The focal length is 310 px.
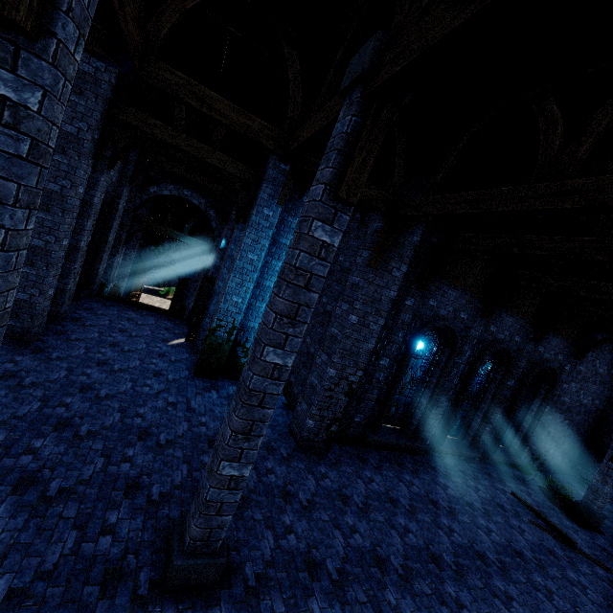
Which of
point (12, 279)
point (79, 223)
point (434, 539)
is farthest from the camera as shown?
point (79, 223)

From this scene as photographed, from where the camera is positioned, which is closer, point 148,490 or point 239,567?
point 239,567

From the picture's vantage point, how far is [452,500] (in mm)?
8883

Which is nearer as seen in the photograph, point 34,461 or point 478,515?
point 34,461

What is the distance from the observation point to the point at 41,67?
2.50 m

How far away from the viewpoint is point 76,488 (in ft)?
16.3

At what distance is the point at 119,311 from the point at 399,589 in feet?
44.2

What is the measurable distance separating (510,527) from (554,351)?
7011mm

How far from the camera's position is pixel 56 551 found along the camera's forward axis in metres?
4.02

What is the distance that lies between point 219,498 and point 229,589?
5.01ft

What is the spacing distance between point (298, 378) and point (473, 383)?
6.68 metres

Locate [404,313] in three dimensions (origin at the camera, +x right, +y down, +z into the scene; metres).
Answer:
(2.91, 0.21, 9.09)

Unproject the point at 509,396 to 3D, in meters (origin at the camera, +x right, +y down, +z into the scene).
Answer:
(7.80, 3.45, 11.80)

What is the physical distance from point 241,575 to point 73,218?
932 centimetres

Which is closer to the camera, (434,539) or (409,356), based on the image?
(434,539)

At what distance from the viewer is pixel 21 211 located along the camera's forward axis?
2758 millimetres

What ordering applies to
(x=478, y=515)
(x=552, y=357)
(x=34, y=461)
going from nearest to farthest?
(x=34, y=461), (x=478, y=515), (x=552, y=357)

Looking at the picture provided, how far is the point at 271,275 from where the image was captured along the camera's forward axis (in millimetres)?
10570

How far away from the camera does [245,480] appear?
4.14 metres

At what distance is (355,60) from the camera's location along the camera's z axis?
365cm

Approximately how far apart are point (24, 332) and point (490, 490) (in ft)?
49.5

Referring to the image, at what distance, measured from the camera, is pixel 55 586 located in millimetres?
3676

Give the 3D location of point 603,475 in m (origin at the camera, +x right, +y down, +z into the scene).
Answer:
(10.41, 5.92, 10.73)
